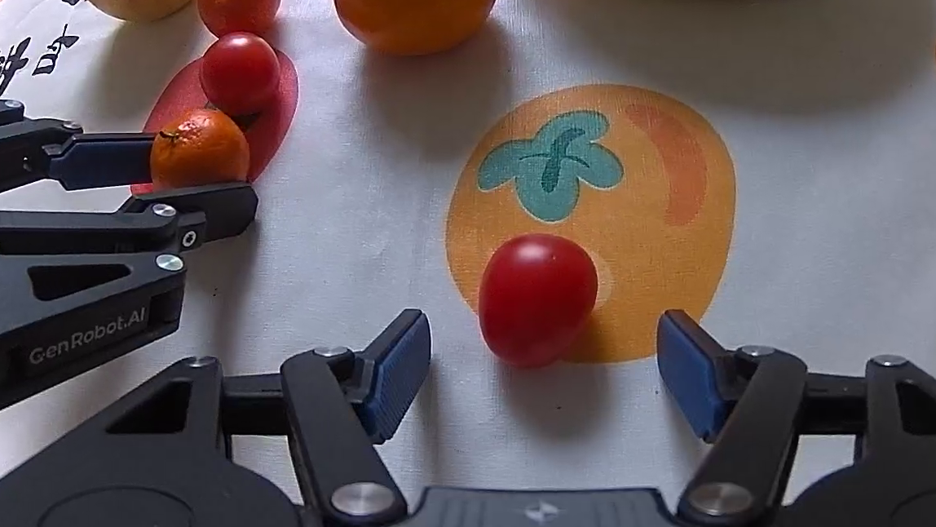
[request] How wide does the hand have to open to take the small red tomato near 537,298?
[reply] 2.9 cm
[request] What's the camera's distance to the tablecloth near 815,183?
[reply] I'd estimate 18.6 cm.
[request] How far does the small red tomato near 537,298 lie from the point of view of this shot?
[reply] The depth is 14.7 cm.
